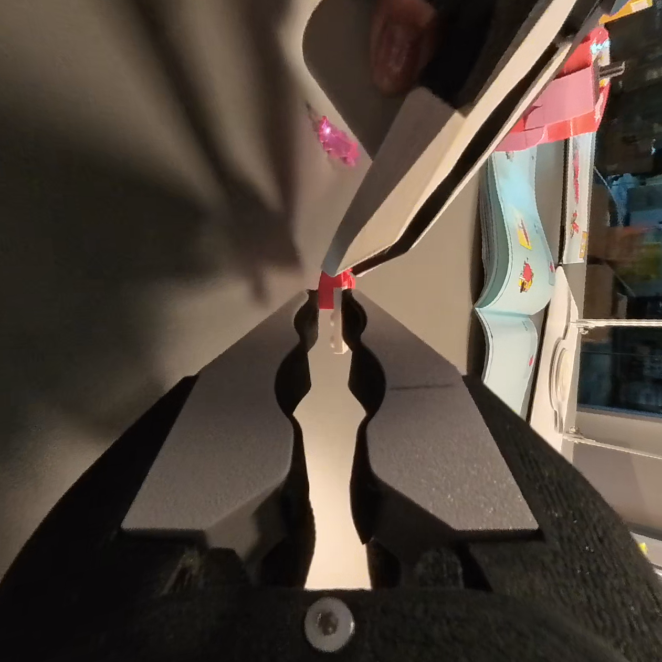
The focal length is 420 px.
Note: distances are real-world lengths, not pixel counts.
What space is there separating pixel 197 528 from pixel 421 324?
0.662 feet

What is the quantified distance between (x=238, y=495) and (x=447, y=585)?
0.112ft

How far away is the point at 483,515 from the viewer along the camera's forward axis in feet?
0.22

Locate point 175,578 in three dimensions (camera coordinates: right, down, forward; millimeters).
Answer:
(-22, 35, 59)

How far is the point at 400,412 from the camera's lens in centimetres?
8.5

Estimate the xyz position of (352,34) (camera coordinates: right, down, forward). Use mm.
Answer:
(6, -81, 116)

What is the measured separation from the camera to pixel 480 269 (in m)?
0.31

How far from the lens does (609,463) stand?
356.4 centimetres

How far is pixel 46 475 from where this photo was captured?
10.6cm

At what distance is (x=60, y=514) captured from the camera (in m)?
0.07

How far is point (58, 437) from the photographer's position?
0.11 meters

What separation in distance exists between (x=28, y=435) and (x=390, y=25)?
0.13 meters

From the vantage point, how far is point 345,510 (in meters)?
0.20

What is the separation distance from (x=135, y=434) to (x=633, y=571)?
84 mm

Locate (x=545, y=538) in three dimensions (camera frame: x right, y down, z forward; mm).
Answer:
(32, 31, 63)

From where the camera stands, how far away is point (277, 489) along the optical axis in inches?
2.76

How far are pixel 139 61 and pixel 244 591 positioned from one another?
132 millimetres
